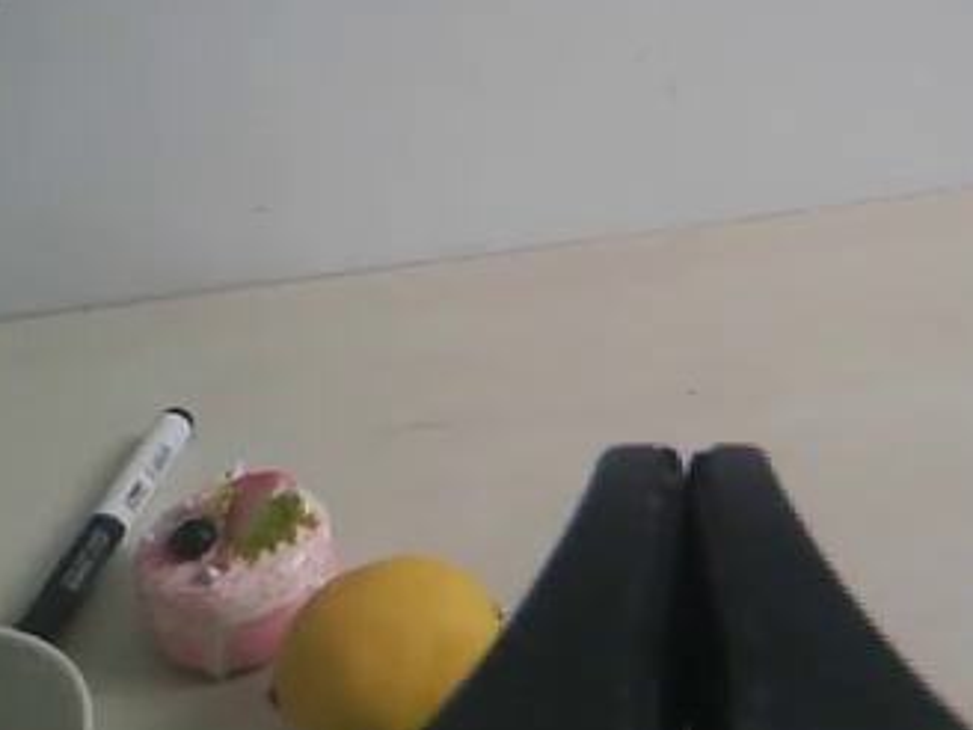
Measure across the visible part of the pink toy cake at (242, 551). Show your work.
Physical span ≈ 7.3 cm
Edges: (166, 659), (295, 478)
Span in pixels = √((295 − 166)² + (659 − 478)²) = 222 px
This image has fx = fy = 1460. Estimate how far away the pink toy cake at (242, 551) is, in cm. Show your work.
Depth = focal length × physical span / span in pixels = 1460 × 7.3 / 222 = 48.0 cm
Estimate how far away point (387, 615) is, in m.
0.44
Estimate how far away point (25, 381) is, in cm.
67.3
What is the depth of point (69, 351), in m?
0.69
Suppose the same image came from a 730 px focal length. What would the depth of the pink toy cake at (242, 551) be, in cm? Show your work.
Depth = focal length × physical span / span in pixels = 730 × 7.3 / 222 = 24.0 cm
